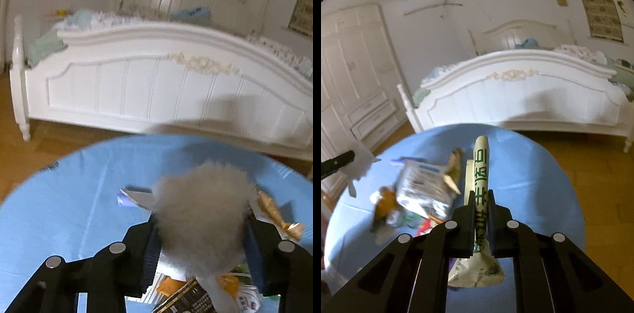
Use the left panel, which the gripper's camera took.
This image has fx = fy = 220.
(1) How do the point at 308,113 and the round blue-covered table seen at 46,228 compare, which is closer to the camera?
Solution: That's the round blue-covered table seen at 46,228.
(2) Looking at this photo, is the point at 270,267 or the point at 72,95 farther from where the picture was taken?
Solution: The point at 72,95 is the more distant one.
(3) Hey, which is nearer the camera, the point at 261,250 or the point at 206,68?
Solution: The point at 261,250, it seems.
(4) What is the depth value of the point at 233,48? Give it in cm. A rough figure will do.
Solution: The depth is 76 cm.
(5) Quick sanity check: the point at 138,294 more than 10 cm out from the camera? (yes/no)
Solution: No.
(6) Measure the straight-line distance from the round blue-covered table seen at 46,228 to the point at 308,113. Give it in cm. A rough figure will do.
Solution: Around 118 cm, point to point.
